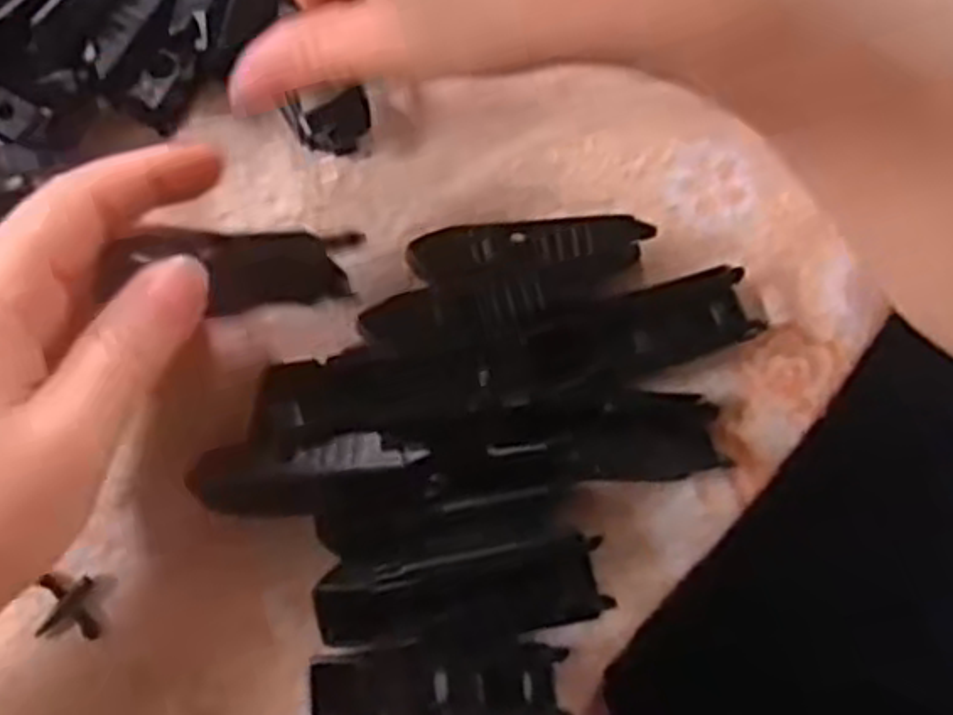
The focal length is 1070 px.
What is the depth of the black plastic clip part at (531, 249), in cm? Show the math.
Edges: (405, 252), (655, 234)
Actual size ≈ 7.0 cm
Apparent size = √((655 − 405)² + (252 − 234)²) = 251 px
Depth = focal length × actual size ÷ apparent size = 1070 × 7.0 ÷ 251 = 29.8 cm
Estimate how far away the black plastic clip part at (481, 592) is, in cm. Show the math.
Edges: (318, 633), (595, 575)
Actual size ≈ 7.3 cm
Apparent size = √((595 − 318)² + (633 − 575)²) = 283 px
Depth = focal length × actual size ÷ apparent size = 1070 × 7.3 ÷ 283 = 27.6 cm
